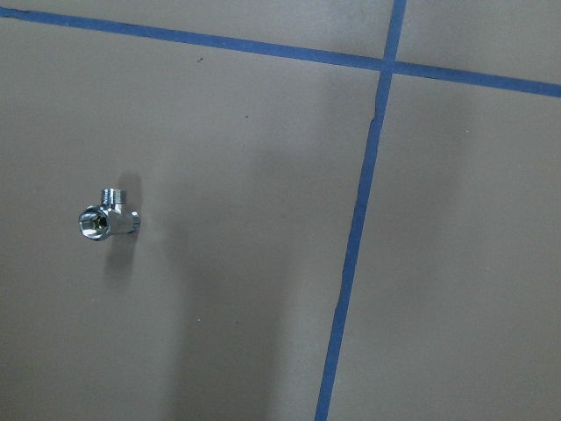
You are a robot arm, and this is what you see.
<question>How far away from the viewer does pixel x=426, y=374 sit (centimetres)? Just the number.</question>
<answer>33.6</answer>
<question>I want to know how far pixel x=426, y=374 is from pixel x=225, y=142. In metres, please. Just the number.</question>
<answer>0.259</answer>
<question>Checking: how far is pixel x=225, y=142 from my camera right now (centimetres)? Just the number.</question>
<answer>35.4</answer>
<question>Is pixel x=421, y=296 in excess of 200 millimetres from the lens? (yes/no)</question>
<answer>Yes.</answer>
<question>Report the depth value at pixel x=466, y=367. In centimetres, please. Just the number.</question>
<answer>33.3</answer>
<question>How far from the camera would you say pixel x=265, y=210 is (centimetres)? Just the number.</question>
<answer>35.1</answer>
